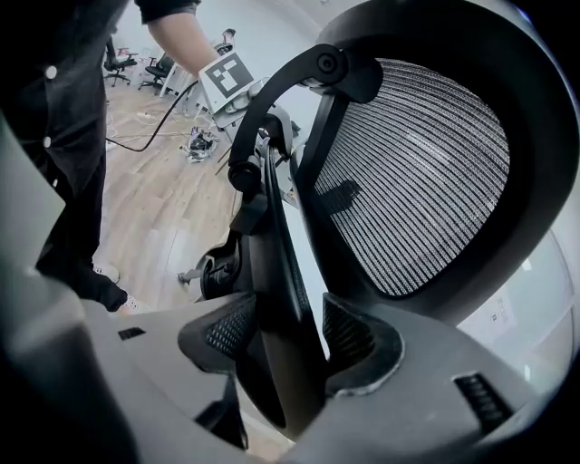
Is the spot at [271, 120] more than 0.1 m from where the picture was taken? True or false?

true

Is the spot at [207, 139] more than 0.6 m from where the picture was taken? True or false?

true

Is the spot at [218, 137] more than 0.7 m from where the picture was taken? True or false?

true

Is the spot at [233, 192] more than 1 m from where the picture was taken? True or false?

true

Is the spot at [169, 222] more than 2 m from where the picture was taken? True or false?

false

